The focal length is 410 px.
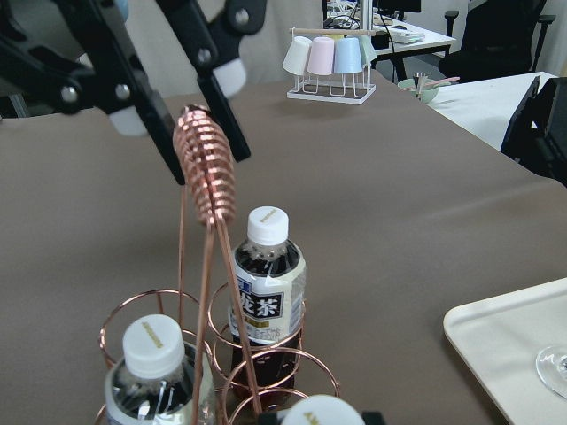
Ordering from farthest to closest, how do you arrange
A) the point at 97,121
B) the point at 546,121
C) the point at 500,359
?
the point at 97,121, the point at 546,121, the point at 500,359

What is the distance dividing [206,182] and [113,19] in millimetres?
75

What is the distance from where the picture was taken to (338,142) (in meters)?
0.917

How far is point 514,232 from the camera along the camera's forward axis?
0.607 m

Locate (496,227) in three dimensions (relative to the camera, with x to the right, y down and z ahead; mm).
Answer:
(320, 25, 619)

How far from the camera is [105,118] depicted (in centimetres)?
118.0

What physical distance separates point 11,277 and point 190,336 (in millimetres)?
327

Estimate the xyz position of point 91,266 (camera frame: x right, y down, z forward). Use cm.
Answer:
(-29.2, 8.3, 62.1)

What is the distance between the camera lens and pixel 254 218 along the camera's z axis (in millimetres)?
296

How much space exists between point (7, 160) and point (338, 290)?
2.917 feet

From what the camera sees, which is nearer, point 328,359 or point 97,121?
point 328,359

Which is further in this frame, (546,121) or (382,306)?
(546,121)

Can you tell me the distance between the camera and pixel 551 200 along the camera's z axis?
663mm

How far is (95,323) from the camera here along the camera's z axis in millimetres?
524

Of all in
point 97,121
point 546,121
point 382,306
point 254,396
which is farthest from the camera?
point 97,121

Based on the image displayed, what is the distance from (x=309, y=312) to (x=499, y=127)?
0.931 metres

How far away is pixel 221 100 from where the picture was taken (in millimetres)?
171

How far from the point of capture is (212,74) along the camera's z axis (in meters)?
0.168

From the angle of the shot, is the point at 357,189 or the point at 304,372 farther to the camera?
the point at 357,189

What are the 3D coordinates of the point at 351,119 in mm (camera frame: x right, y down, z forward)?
(166, -227, 1019)

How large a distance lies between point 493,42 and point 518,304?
9.695ft

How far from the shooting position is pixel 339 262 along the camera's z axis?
0.583 metres

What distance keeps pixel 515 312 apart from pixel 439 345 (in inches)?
4.17
